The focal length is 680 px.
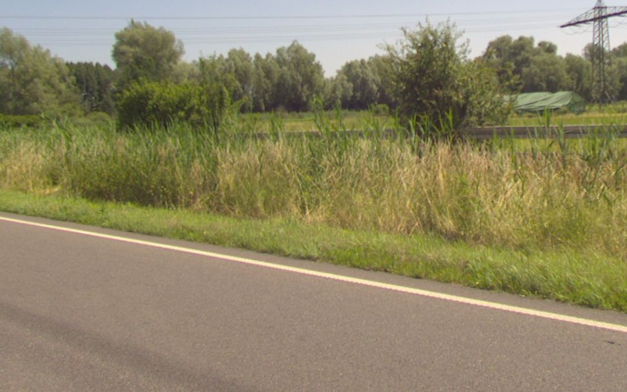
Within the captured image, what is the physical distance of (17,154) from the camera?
727 inches

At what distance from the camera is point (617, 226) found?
24.8ft

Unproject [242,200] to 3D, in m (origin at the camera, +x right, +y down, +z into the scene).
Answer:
(-1.21, 0.06, 11.86)

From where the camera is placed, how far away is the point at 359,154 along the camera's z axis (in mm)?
11977

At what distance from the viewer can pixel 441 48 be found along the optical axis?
18.8 metres

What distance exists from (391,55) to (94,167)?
8.92 m

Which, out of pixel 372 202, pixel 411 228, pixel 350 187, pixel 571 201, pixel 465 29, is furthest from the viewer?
pixel 465 29

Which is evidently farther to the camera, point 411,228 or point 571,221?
point 411,228

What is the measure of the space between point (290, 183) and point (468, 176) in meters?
3.48

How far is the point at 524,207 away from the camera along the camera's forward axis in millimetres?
8721

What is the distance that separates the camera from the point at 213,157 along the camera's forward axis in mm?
13189

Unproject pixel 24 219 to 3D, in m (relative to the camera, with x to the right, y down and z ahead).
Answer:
(-5.06, 0.38, 12.32)

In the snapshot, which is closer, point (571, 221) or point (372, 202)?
point (571, 221)

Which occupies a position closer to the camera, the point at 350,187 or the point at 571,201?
the point at 571,201

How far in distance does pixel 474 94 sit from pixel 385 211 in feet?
32.8

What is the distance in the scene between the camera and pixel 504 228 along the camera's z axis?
8.19 metres

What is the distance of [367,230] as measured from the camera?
9505 millimetres

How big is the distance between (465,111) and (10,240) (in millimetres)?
12102

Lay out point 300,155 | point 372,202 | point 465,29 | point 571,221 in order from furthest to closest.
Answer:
point 465,29
point 300,155
point 372,202
point 571,221

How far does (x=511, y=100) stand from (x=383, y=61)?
382 centimetres

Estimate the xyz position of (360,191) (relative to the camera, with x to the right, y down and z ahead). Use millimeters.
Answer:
(717, -78, 10289)

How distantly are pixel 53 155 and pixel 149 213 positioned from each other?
7467 millimetres

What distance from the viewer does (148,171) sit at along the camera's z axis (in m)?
13.5
